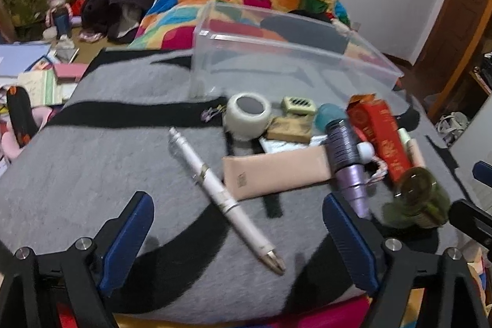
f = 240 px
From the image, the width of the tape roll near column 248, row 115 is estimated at 3.8 centimeters.
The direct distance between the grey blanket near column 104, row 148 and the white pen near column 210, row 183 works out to 9.7 centimeters.
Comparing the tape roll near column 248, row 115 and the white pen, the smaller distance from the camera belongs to the white pen.
